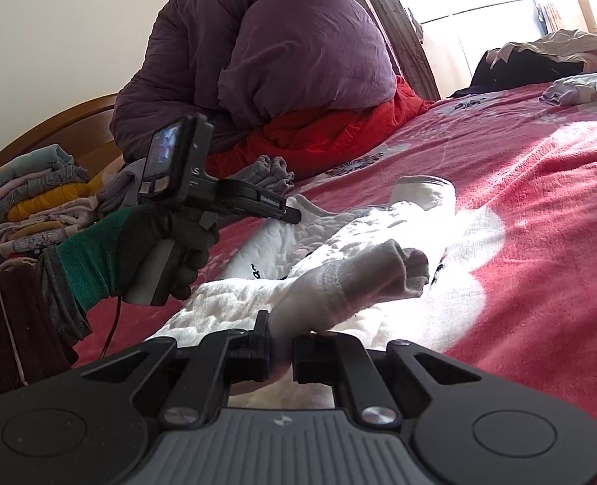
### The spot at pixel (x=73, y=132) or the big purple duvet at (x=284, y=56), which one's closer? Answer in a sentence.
The big purple duvet at (x=284, y=56) is closer.

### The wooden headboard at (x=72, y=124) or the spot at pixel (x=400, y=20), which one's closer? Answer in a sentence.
The wooden headboard at (x=72, y=124) is closer.

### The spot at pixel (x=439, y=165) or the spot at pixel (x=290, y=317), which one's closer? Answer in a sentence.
The spot at pixel (x=290, y=317) is closer.

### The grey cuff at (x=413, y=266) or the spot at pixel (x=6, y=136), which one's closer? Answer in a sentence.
The grey cuff at (x=413, y=266) is closer.

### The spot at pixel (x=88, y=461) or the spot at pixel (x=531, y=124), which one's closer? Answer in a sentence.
The spot at pixel (x=88, y=461) is closer.

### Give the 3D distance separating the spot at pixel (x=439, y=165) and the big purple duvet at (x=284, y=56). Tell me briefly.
About 0.416m.

